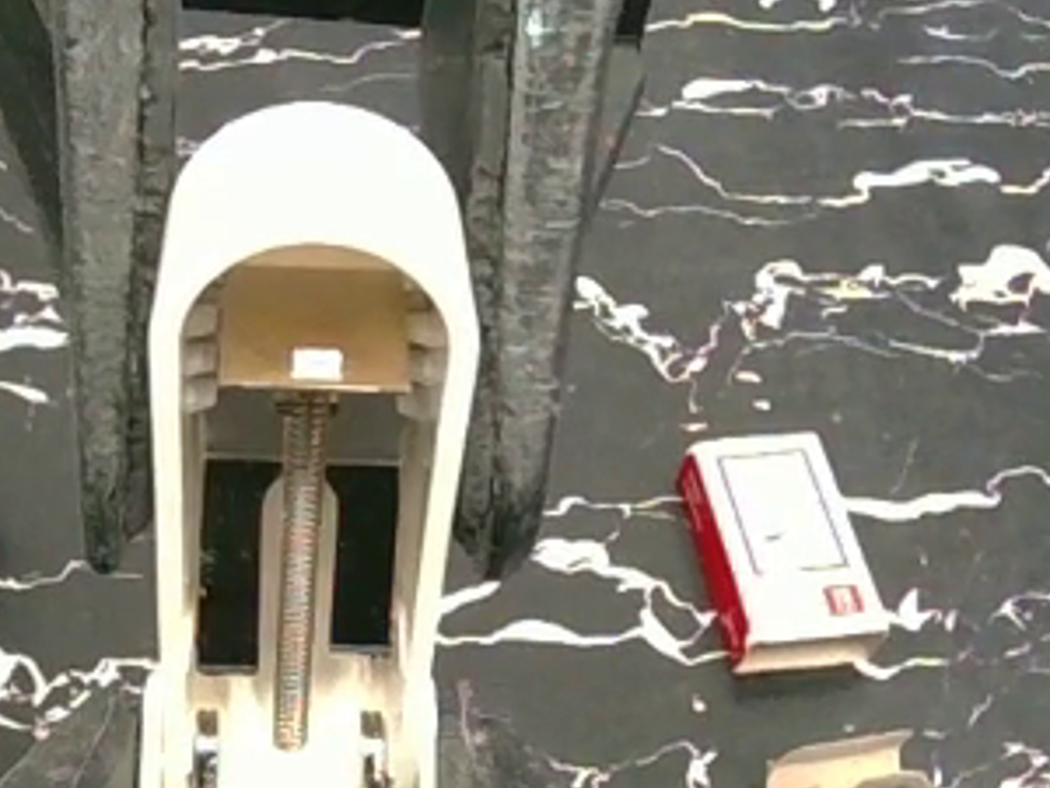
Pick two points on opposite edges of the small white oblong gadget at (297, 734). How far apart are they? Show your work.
True size ≈ 2.2 cm
Endpoints: (144, 730), (434, 738)
Size in the image = √((434 - 144)² + (738 - 730)²) = 290 px
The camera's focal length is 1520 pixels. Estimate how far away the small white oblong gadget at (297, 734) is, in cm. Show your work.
Distance = focal length · true size / size in the image = 1520 · 2.2 / 290 = 11.5 cm
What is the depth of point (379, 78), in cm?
56.4
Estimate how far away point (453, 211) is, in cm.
10.5
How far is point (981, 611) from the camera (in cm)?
42.1
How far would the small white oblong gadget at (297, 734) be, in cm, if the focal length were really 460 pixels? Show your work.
Distance = focal length · true size / size in the image = 460 · 2.2 / 290 = 3.5 cm
